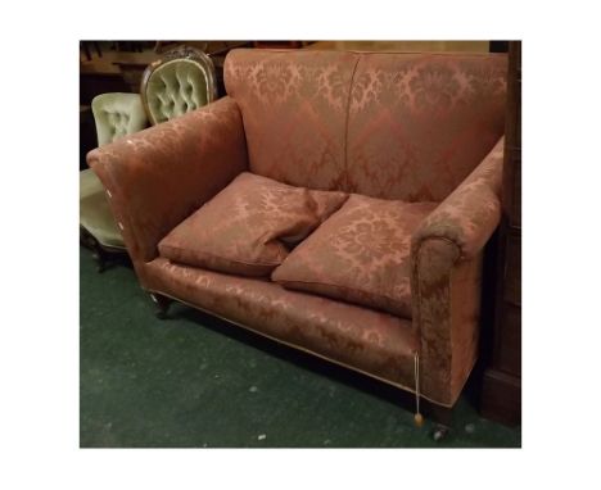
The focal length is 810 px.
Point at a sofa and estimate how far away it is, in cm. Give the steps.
Pixel: (342, 199)
Opposite edges: (99, 176), (496, 226)
Span in the image = sqrt((496 - 99)**2 + (226 - 176)**2) = 400 px
True span ~ 140.5 cm
Distance from the camera = focal length * true span / span in the image = 810 * 140.5 / 400 = 284.5 cm
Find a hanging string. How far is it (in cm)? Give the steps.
Pixel: (418, 391)
Opposite edges: (416, 353), (418, 426)
Span in the image = sqrt((418 - 416)**2 + (426 - 353)**2) = 73 px
True span ~ 22.8 cm
Distance from the camera = focal length * true span / span in the image = 810 * 22.8 / 73 = 253.0 cm
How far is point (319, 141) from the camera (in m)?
3.084
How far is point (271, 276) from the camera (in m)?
2.748
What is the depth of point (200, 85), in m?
3.443
